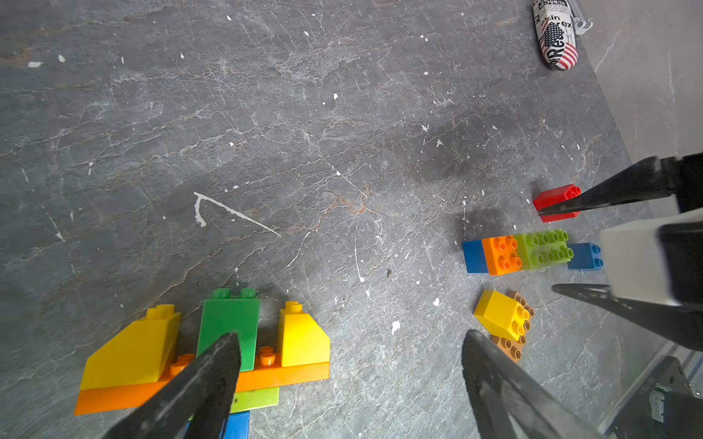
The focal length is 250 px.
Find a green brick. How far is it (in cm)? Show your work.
Position in the image: (230, 314)
Endpoints: (201, 323), (256, 331)
Span in pixels = √((256 − 201)² + (331 − 323)²) = 56 px
Actual span ≈ 3.1 cm
Depth = focal length × actual span / span in pixels = 250 × 3.1 / 56 = 13.8 cm
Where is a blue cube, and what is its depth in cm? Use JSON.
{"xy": [587, 259], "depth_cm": 31.6}
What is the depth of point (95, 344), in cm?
14.5
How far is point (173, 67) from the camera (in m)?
0.195
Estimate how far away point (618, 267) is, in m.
0.111
